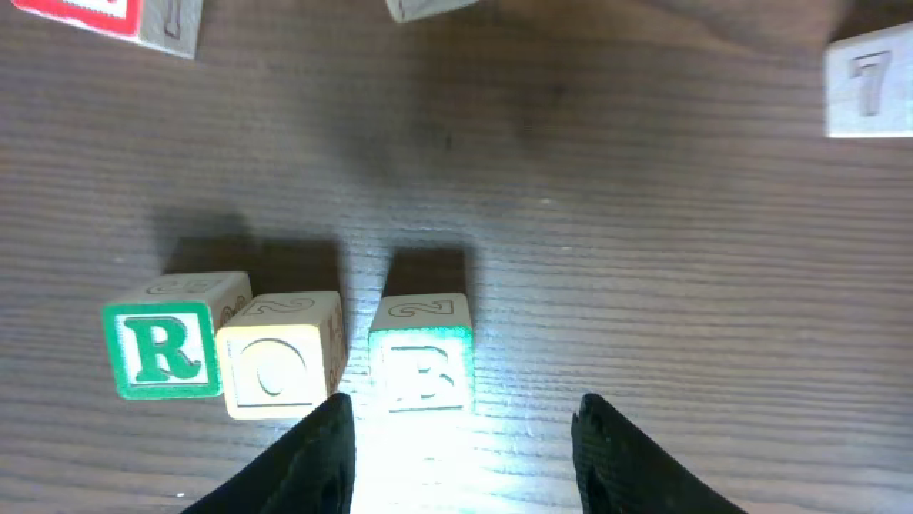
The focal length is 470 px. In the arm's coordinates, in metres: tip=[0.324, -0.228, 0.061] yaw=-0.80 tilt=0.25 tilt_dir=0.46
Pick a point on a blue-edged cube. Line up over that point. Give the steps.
Blue-edged cube: pixel (420, 337)
Spot straight below the gripper: (446, 346)
Gap right in the picture ~ -0.008 m
Gap up in the picture ~ 0.003 m
Picture right, in the arm's axes = (cos(yaw), sin(yaw)) = (cos(-0.80), sin(-0.80)) = (0.697, -0.717)
Picture up, in the arm's axes = (-sin(yaw), cos(yaw)) = (0.717, 0.697)
Move = gap right * picture right + gap up * picture up = -0.008 * (0.697, -0.717) + 0.003 * (0.717, 0.697) = (-0.003, 0.008) m
Target = tip + move = (0.324, -0.228) + (-0.003, 0.008) = (0.321, -0.220) m
Length of the move = sqrt((-0.003)**2 + 0.008**2) = 0.009 m
Already lined up (within 0.02 m)? 0.009 < 0.02, so yes
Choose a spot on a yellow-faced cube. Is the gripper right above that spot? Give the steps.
Yellow-faced cube: pixel (280, 341)
Spot straight below the gripper: (446, 346)
Gap right in the picture ~ -0.047 m
Gap up in the picture ~ 0.002 m
Picture right, in the arm's axes = (cos(yaw), sin(yaw)) = (cos(-0.80), sin(-0.80)) = (0.697, -0.717)
Picture up, in the arm's axes = (-sin(yaw), cos(yaw)) = (0.717, 0.697)
Move = gap right * picture right + gap up * picture up = -0.047 * (0.697, -0.717) + 0.002 * (0.717, 0.697) = (-0.031, 0.035) m
Target = tip + move = (0.324, -0.228) + (-0.031, 0.035) = (0.293, -0.193) m
Length of the move = sqrt((-0.031)**2 + 0.035**2) = 0.047 m
Lined up (within 0.02 m)? 0.047 >= 0.02, so no
